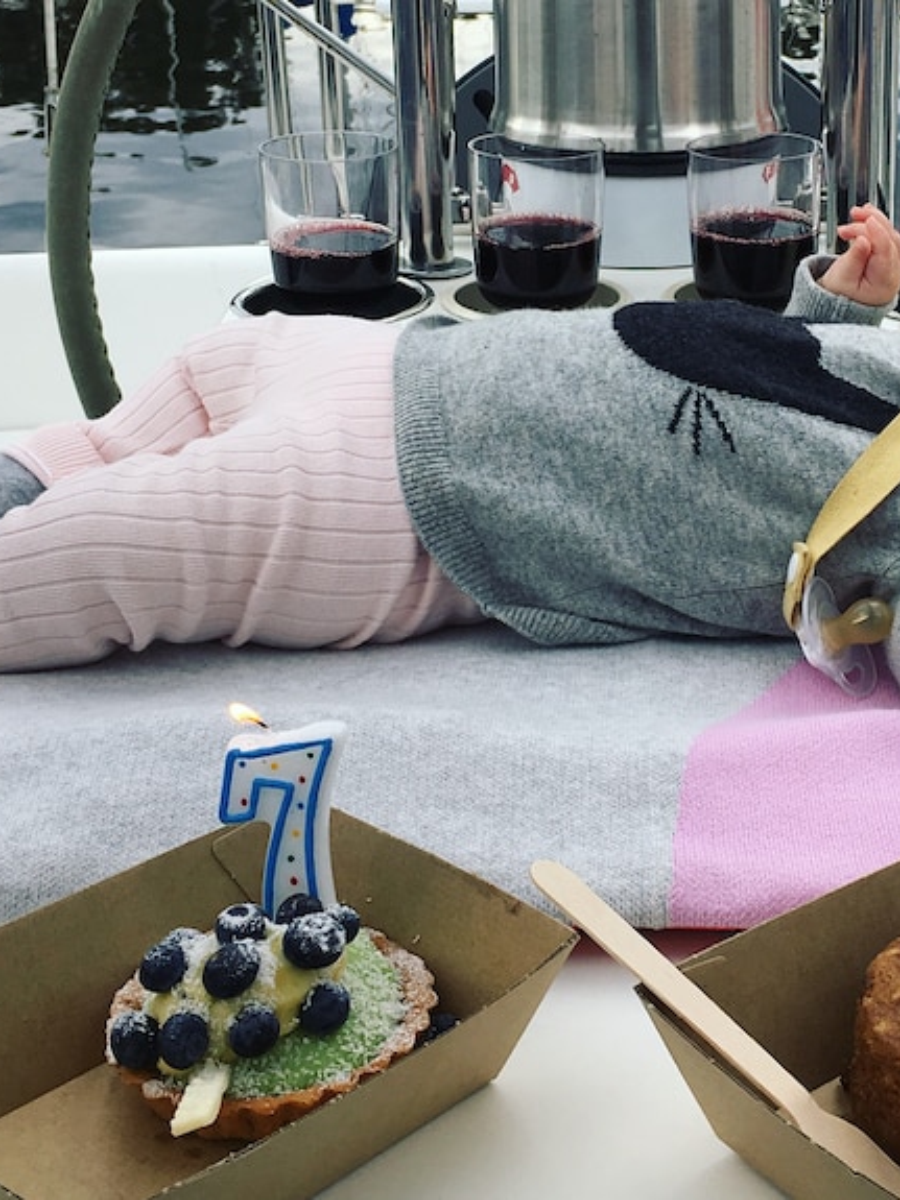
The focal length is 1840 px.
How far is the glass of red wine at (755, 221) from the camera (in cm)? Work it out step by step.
Endpoints: (775, 133), (775, 309)
Physical size ≈ 14.0 cm
Apparent size = 309 - 133 = 176 px
Distance = focal length * physical size / apparent size = 1840 * 14.0 / 176 = 146.4 cm
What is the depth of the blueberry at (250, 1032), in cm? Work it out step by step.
Endpoints: (250, 1004), (250, 1059)
Physical size ≈ 2.0 cm
Apparent size = 1059 - 1004 = 55 px
Distance = focal length * physical size / apparent size = 1840 * 2.0 / 55 = 66.9 cm
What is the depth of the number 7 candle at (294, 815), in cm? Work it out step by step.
Endpoints: (284, 730), (272, 915)
Physical size ≈ 7.5 cm
Apparent size = sqrt((284 - 272)^2 + (915 - 730)^2) = 185 px
Distance = focal length * physical size / apparent size = 1840 * 7.5 / 185 = 74.6 cm
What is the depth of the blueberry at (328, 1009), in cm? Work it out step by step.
Endpoints: (324, 982), (324, 1035)
Physical size ≈ 2.0 cm
Apparent size = 1035 - 982 = 53 px
Distance = focal length * physical size / apparent size = 1840 * 2.0 / 53 = 69.4 cm
